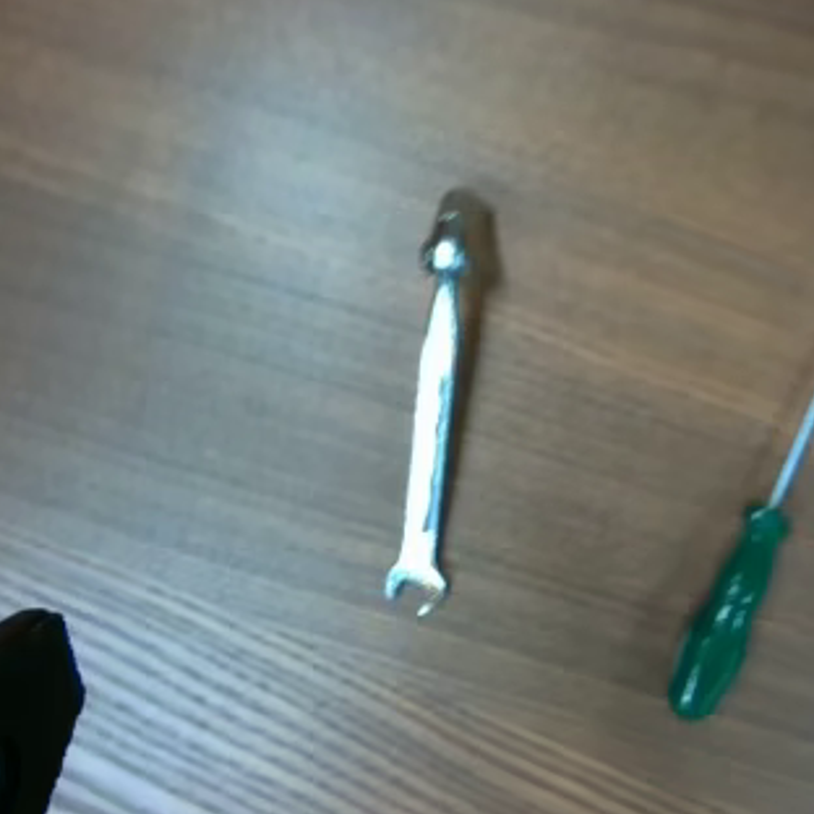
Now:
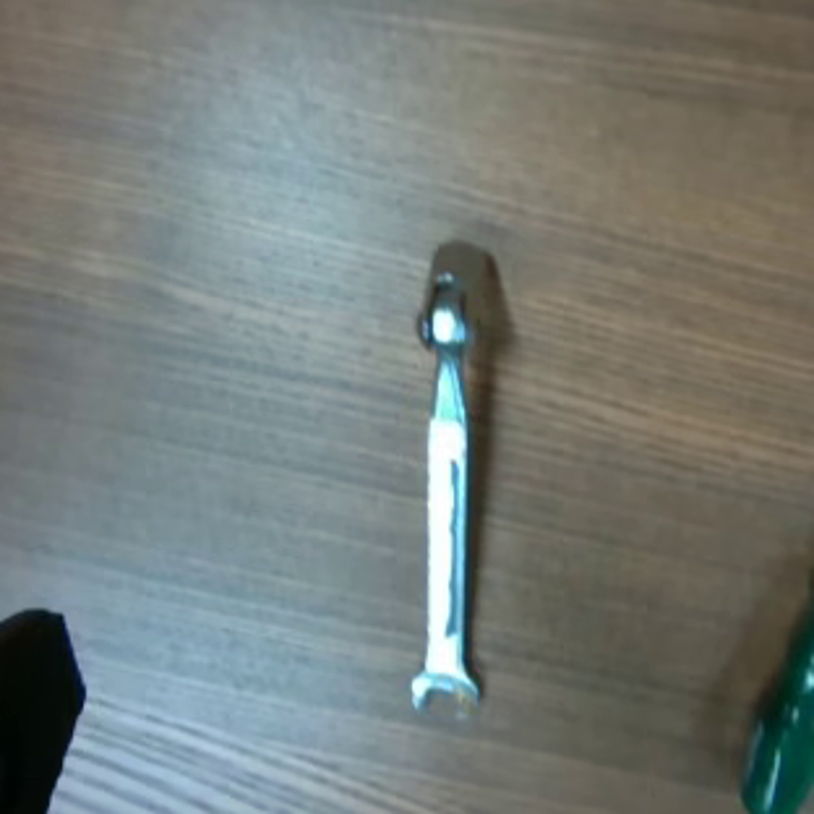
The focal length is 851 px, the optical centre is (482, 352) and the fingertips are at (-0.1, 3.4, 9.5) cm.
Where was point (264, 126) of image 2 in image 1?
[306, 79]
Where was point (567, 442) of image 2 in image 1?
[542, 373]
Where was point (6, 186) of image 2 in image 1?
[77, 113]
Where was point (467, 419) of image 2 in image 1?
[456, 344]
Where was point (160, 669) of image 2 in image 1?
[167, 546]
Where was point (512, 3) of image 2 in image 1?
out of view
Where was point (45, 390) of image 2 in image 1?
[92, 292]
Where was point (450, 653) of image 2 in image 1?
[423, 551]
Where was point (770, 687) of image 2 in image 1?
[700, 602]
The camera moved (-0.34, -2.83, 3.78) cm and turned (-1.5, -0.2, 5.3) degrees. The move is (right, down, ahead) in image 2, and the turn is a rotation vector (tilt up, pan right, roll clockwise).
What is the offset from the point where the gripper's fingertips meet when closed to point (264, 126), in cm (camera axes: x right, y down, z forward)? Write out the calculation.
In image 1: (306, 79)
Lens distortion: small
With the camera's turn undone = (306, 79) rotated by (1.5, 0.2, -5.3) degrees = (282, 72)
Parallax in y = 72 - 126 = -54 px
Pixels from centre = 72 - 352 = -280 px
Depth = (focal length * move down - pixels from centre * move ahead) / parallax = (851 * (-2.83) - (-280) * 3.78) / (-54) = (-2408.33 - (-1058.4)) / (-54) = -1349.93 / (-54) = 25.0 cm
Right of the camera = (x - centre x) * depth / focal length = (264 - 482) * 25.0 / 851 = -6.4 cm
Down from the camera = (y - centre y) * depth / focal length = (126 - 352) * 25.0 / 851 = -6.6 cm
Offset = (right, down, depth) - fingertips = (-6.4, -6.6, 25.0) - (-0.1, 3.4, 9.5) = (-6.3, -10.0, 15.5) cm
Would the fingertips close on that exact spot? no
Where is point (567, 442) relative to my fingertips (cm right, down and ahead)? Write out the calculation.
In image 1: (542, 373)
Lens distortion: small
With the camera's turn undone = (542, 373) rotated by (1.5, 0.2, -5.3) degrees = (546, 345)
Parallax in y = 345 - 442 = -97 px
Pixels from centre = 345 - 352 = -7 px
Depth = (focal length * move down - pixels from centre * move ahead) / parallax = (851 * (-2.83) - (-7) * 3.78) / (-97) = (-2408.33 - (-26.46)) / (-97) = -2381.87 / (-97) = 24.6 cm
Right of the camera = (x - centre x) * depth / focal length = (567 - 482) * 24.6 / 851 = 2.5 cm
Down from the camera = (y - centre y) * depth / focal length = (442 - 352) * 24.6 / 851 = 2.6 cm
Offset = (right, down, depth) - fingertips = (2.5, 2.6, 24.6) - (-0.1, 3.4, 9.5) = (2.6, -0.8, 15.1) cm
Would the fingertips close on that exact spot? no
